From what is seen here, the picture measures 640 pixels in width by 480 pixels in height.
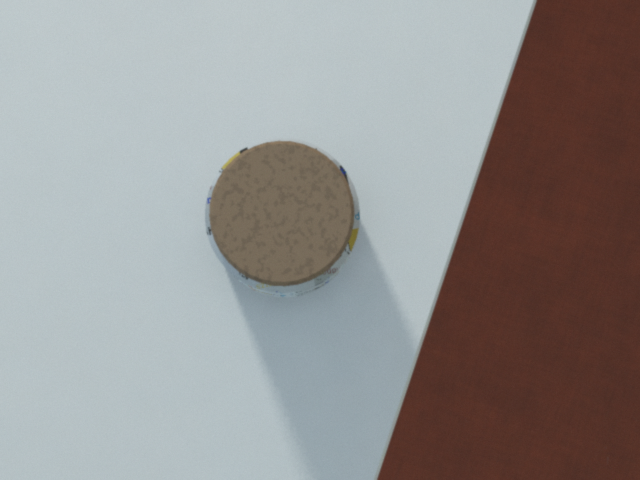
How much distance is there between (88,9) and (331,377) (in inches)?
10.62

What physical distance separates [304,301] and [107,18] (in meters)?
0.211

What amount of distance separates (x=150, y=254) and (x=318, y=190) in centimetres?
15.5

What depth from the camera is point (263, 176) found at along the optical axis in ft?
3.369

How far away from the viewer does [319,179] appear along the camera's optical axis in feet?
3.369

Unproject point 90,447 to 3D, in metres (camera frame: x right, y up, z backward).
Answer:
(-0.139, -0.125, -1.131)

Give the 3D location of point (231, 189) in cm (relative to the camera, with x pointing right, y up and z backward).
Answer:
(-4.9, 2.8, -102.6)

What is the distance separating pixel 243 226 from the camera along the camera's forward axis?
1.025 meters

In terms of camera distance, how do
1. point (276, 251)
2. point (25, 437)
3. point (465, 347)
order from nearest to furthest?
point (276, 251) < point (25, 437) < point (465, 347)

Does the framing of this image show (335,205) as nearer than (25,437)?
Yes

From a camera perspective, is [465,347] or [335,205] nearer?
[335,205]

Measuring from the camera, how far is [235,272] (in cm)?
104.2

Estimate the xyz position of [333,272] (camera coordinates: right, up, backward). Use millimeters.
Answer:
(8, -18, -1043)

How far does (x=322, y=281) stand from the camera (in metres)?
1.044

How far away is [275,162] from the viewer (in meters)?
1.027

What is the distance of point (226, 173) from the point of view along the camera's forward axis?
3.369ft

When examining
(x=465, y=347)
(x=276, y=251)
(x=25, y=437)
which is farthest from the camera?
(x=465, y=347)

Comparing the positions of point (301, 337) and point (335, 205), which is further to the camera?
point (301, 337)

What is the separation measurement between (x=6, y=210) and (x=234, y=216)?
184 mm

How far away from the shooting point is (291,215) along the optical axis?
1.026 metres

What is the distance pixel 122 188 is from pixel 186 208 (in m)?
0.041

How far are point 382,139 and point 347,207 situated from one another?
0.415ft

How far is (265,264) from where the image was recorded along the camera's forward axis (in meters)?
1.024
